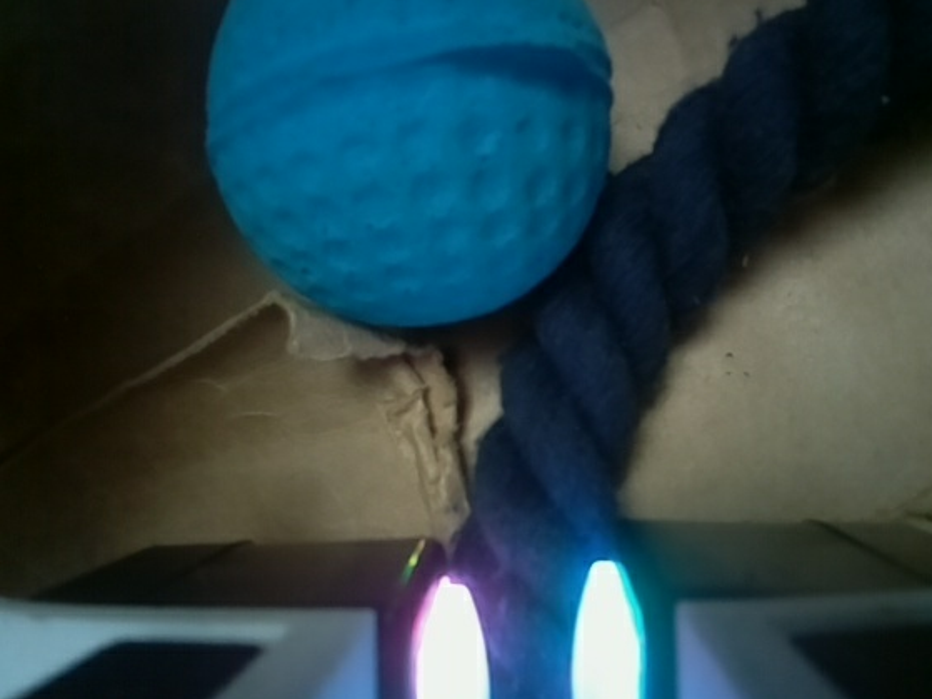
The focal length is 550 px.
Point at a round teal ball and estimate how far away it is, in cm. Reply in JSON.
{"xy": [409, 124], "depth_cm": 3.9}
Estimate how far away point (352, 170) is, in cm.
4.0
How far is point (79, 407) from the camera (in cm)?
8.0
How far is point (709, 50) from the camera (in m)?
0.07
